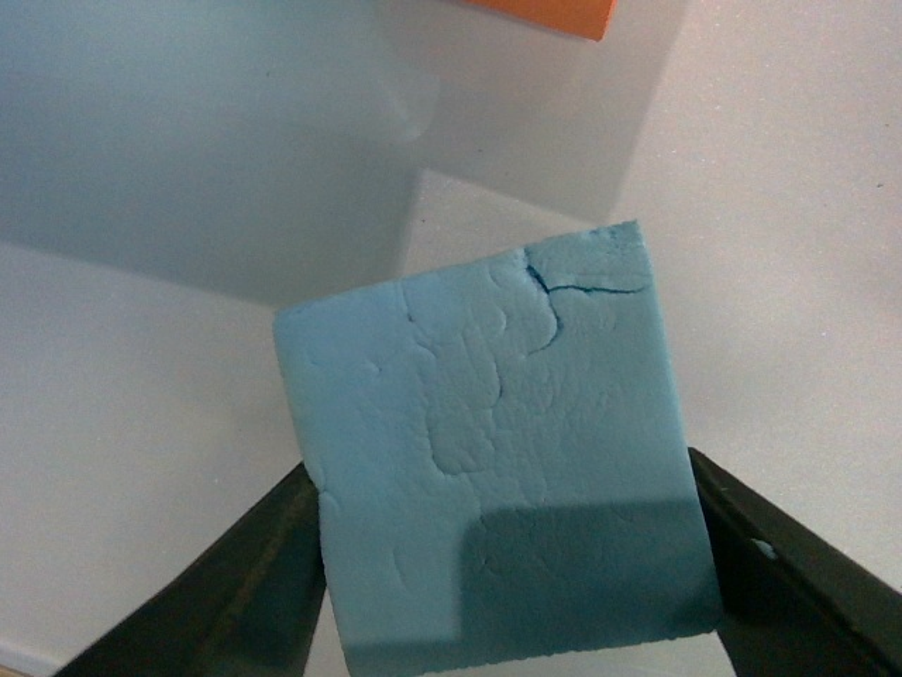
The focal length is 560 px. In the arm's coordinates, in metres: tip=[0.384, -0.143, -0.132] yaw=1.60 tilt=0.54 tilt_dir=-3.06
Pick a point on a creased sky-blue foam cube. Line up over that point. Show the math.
Creased sky-blue foam cube: at (493, 423)
Where the gripper would land: (499, 464)
Offset right in the image: about -0.002 m
Offset up in the image: about 0.009 m
Image right, in the arm's axes = (cos(yaw), sin(yaw)) = (cos(1.60), sin(1.60)) = (-0.029, 1.000)
Image up, in the arm's axes = (-sin(yaw), cos(yaw)) = (-1.000, -0.029)
Move = offset right * image right + offset up * image up = -0.002 * (-0.029, 1.000) + 0.009 * (-1.000, -0.029) = (-0.009, -0.002) m
Goal = tip + move = (0.384, -0.143) + (-0.009, -0.002) = (0.375, -0.145) m
Distance to move = sqrt((-0.009)^2 + (-0.002)^2) = 0.009 m
Lined up before moving (within 0.02 m)? 0.009 < 0.02, so yes
